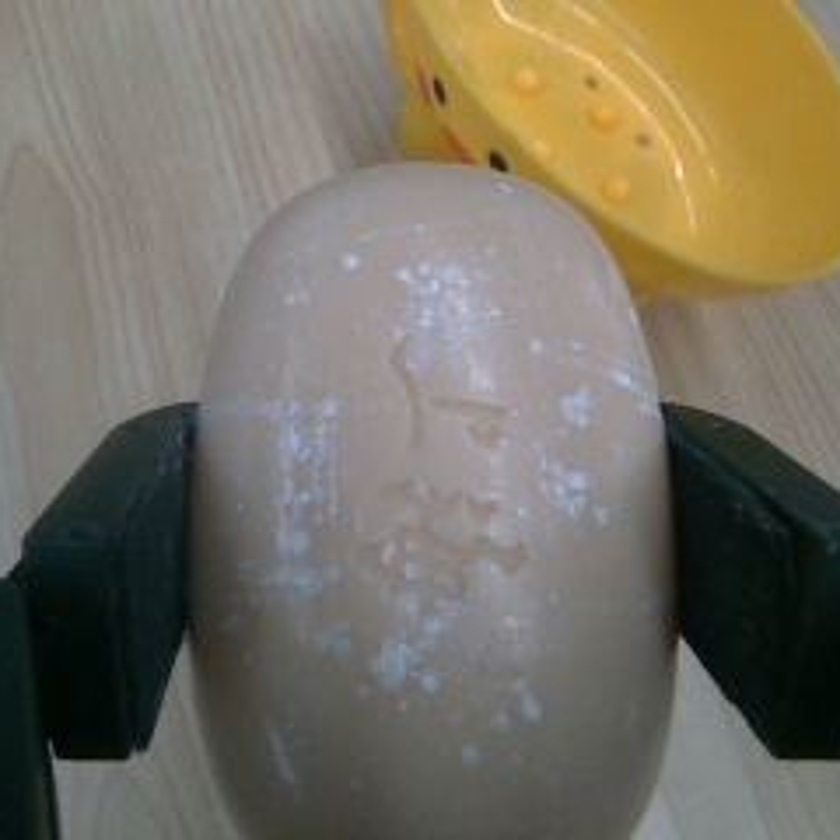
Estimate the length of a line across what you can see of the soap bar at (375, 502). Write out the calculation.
True size ≈ 4.9 cm
Edges: (194, 502), (666, 502)
Size in pixels = 666 − 194 = 472 px
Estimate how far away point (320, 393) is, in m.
0.07
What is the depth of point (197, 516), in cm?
8.0
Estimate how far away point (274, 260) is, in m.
0.08
